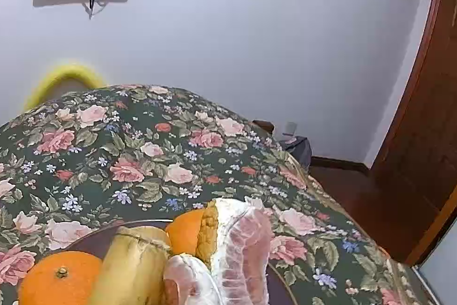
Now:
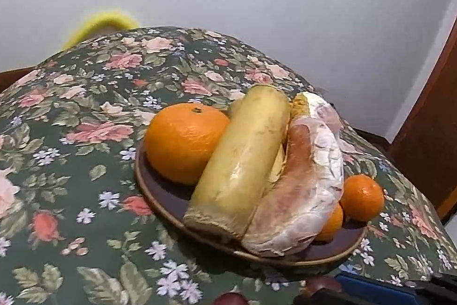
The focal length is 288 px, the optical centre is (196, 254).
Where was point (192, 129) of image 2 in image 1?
out of view
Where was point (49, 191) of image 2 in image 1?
out of view
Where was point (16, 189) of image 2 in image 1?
out of view
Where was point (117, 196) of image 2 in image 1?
out of view
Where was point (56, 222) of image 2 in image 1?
out of view
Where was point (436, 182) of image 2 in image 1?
[420, 203]
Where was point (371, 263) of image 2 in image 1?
out of view
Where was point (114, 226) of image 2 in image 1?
out of view
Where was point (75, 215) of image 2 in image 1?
out of view
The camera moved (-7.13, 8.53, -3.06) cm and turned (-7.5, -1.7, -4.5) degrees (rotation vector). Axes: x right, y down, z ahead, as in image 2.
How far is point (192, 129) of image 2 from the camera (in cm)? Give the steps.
Match in image 1: out of view, so can't triangulate
Estimated depth ≈ 17.2 cm
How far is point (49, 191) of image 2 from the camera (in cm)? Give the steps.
Match in image 1: out of view, so can't triangulate
Estimated depth ≈ 17.2 cm
